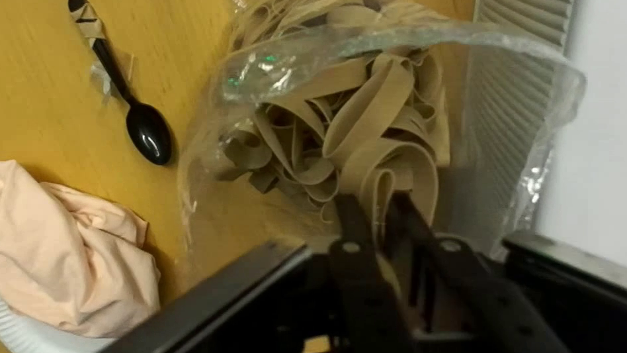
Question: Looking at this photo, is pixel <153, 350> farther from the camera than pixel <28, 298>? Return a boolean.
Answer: false

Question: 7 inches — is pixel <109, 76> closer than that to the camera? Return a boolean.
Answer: false

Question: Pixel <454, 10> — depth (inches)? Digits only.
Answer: 14.1

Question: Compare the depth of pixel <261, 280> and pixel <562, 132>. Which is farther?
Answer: pixel <562, 132>

